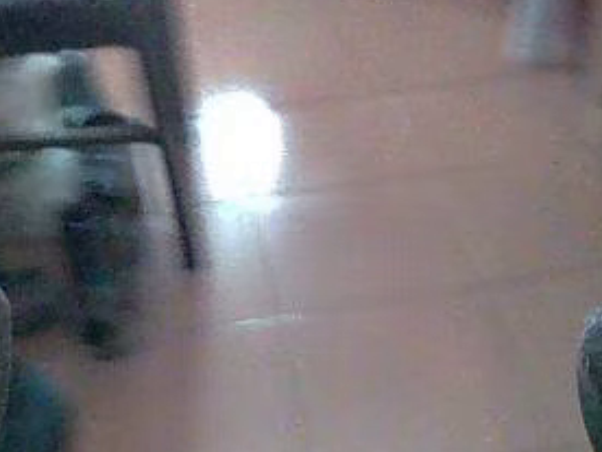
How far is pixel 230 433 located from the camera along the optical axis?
1016 mm

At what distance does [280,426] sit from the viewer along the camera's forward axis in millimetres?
1021

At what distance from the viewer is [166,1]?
106.5cm

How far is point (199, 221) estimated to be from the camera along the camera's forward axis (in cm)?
136.3

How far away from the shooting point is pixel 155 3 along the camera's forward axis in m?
1.007

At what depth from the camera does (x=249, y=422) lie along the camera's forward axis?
1.027 m
